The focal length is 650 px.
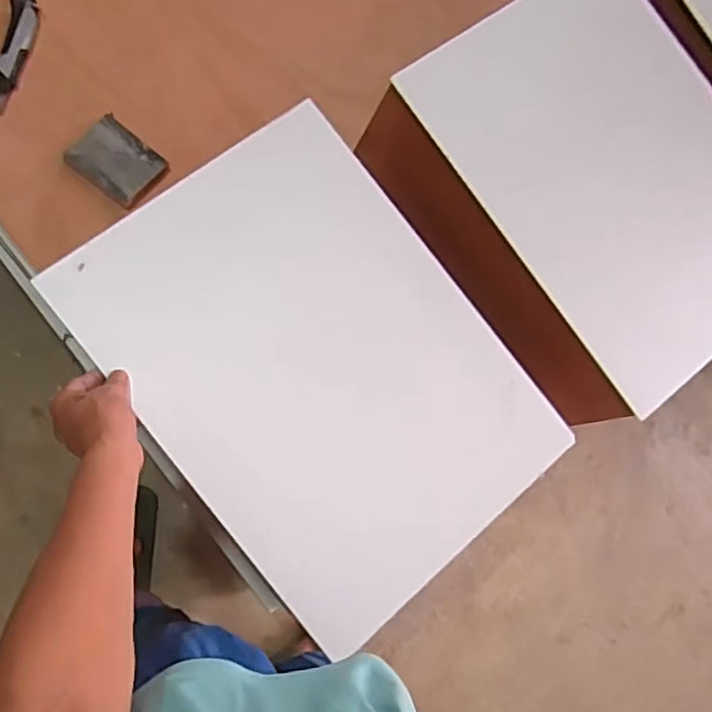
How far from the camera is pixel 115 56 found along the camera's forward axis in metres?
0.895

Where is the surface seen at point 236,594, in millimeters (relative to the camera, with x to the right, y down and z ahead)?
(-218, 431, 1129)

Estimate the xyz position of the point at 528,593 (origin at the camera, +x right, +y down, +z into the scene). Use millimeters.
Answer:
(371, 520, 1420)

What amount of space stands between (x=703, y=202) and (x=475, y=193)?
310mm

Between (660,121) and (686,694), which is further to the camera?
(686,694)

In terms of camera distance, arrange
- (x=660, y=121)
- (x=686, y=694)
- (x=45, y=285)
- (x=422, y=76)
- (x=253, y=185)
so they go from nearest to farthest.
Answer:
(x=45, y=285)
(x=253, y=185)
(x=422, y=76)
(x=660, y=121)
(x=686, y=694)

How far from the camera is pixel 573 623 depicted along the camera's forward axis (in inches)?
56.25

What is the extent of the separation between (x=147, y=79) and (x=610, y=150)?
616 millimetres

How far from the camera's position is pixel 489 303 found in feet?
2.828

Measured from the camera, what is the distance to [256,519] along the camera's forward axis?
628 mm

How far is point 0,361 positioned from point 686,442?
5.005ft

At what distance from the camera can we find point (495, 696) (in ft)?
4.385

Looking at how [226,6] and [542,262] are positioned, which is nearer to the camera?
[542,262]

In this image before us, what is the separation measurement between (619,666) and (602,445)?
480 mm

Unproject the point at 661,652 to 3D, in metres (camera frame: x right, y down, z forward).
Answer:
(0.668, 0.658, 1.456)

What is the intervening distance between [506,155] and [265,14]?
0.443m

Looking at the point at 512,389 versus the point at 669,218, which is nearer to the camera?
the point at 512,389

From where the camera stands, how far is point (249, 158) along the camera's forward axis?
0.689 meters

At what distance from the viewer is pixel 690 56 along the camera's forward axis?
89.5cm

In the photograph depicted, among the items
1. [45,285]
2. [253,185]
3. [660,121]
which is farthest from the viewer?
[660,121]

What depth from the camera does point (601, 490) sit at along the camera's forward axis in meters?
1.526

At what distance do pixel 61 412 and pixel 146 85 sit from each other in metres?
0.556

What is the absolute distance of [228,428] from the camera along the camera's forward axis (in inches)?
24.91
